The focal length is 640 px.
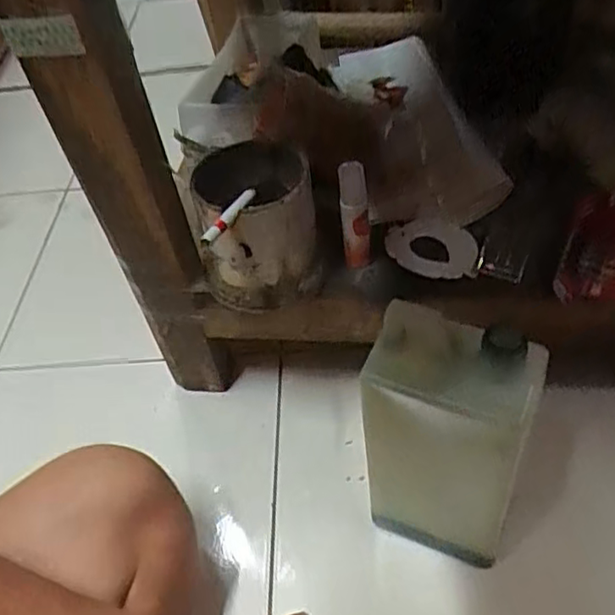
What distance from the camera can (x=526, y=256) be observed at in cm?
48.0

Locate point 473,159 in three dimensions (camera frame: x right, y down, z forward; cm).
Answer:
(13.6, -12.1, 52.0)

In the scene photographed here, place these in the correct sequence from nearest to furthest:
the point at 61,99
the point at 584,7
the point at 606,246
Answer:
the point at 61,99, the point at 606,246, the point at 584,7

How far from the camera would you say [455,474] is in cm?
38.5

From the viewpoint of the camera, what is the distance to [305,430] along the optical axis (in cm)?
55.4

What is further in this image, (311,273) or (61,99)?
(311,273)

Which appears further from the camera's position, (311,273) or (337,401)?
(337,401)

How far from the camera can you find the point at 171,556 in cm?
40.7

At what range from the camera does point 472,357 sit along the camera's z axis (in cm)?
34.2

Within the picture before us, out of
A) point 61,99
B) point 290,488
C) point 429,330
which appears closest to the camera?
point 429,330

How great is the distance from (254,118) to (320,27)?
0.816 ft

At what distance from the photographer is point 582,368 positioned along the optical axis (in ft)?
1.668

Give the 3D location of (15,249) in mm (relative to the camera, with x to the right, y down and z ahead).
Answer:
(-373, -74, 816)

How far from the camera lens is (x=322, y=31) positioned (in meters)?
0.778

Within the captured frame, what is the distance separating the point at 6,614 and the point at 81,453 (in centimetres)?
13.1

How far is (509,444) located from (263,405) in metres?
0.273

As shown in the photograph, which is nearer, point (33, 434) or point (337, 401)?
point (337, 401)

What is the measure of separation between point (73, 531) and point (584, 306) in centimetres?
37.0

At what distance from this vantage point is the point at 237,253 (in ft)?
1.425

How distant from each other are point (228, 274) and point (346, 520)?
232 millimetres

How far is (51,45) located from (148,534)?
0.304 meters

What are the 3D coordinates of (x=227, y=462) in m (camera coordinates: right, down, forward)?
(-0.071, 0.137, 0.563)

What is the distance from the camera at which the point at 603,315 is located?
0.456m
